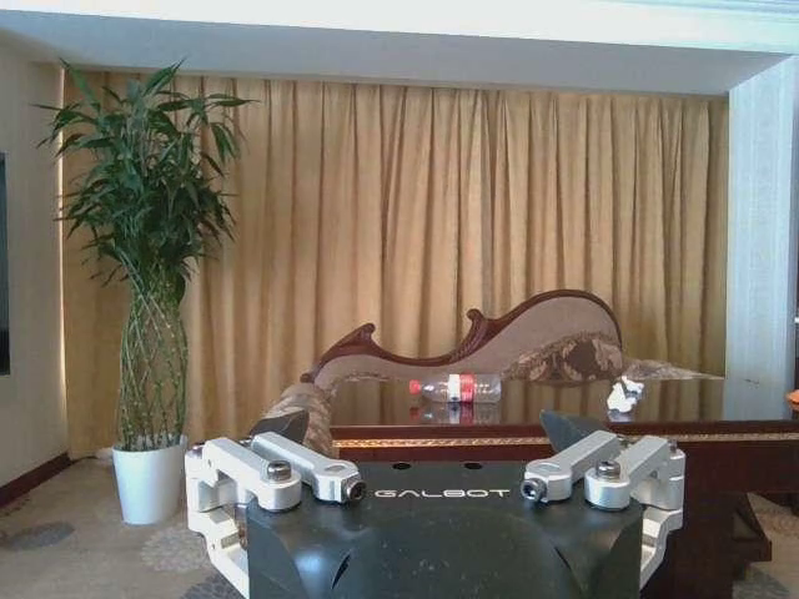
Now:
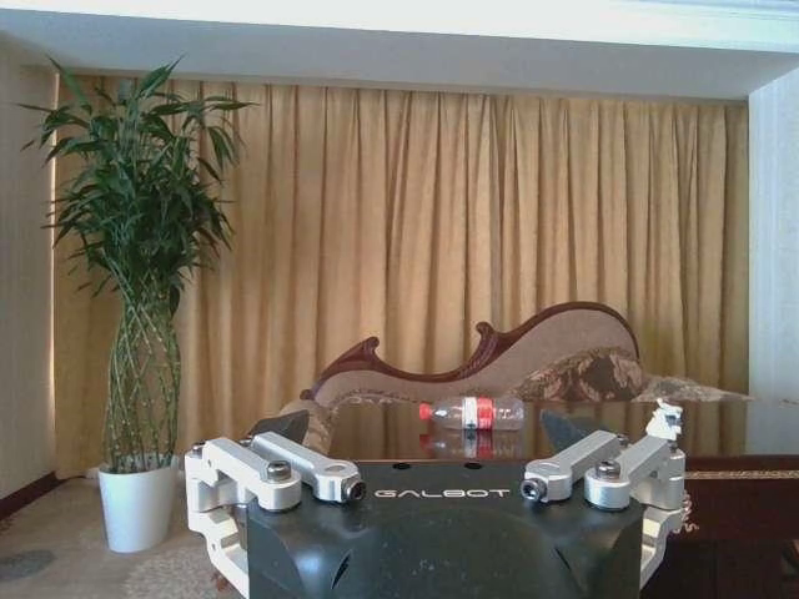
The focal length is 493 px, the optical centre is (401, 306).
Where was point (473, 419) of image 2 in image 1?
[457, 393]
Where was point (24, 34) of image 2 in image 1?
[33, 33]
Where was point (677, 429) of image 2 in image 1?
[632, 401]
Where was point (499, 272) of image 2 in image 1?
[491, 261]
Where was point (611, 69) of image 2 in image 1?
[596, 66]
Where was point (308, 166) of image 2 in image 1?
[307, 159]
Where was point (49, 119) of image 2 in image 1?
[58, 116]
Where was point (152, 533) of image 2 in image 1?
[164, 506]
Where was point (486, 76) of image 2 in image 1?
[477, 73]
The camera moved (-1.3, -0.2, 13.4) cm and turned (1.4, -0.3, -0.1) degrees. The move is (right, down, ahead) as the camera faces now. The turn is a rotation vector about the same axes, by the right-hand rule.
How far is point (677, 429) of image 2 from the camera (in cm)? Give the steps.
Same point in image 1: (632, 401)
Lens distortion: small
With the camera's turn undone = (632, 401) rotated by (-1.4, 0.3, 0.1) degrees = (636, 414)
Shift in x = 636 − 677 = -41 px
Pixels from centre = 636 − 401 = 235 px
Depth = (focal length × move right − pixels from centre × move ahead) ÷ shift = (493 × (-1.3) − 235 × 13.4) ÷ (-41) = (-640.9 − 3149) ÷ (-41) = -3789.9 ÷ (-41) = 92.4 cm
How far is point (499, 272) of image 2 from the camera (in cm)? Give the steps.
Same point in image 1: (491, 261)
Lens distortion: small
With the camera's turn undone = (491, 261) rotated by (-1.4, 0.3, 0.1) degrees = (494, 273)
Shift in x = 494 − 499 = -5 px, too small to triangulate
Depth by eye ≈ 305.2 cm
